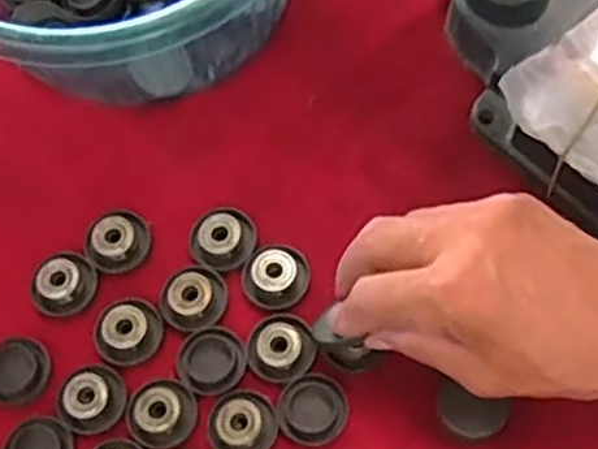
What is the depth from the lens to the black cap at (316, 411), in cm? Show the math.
Edges: (276, 411), (348, 411)
Actual size across the line of sight ≈ 3.4 cm
Apparent size = 348 - 276 = 72 px
Focal length ≈ 820 px
Distance = focal length * actual size / apparent size = 820 * 3.4 / 72 = 38.7 cm
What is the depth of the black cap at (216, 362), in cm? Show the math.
Edges: (176, 363), (246, 362)
Actual size across the line of sight ≈ 3.4 cm
Apparent size = sqrt((246 - 176)^2 + (363 - 362)^2) = 70 px
Distance = focal length * actual size / apparent size = 820 * 3.4 / 70 = 39.8 cm
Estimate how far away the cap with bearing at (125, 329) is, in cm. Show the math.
Edges: (94, 333), (164, 333)
Actual size across the line of sight ≈ 3.4 cm
Apparent size = 164 - 94 = 70 px
Distance = focal length * actual size / apparent size = 820 * 3.4 / 70 = 39.8 cm
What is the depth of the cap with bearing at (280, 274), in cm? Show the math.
Edges: (242, 278), (310, 278)
Actual size across the line of sight ≈ 3.3 cm
Apparent size = 310 - 242 = 68 px
Distance = focal length * actual size / apparent size = 820 * 3.3 / 68 = 39.8 cm
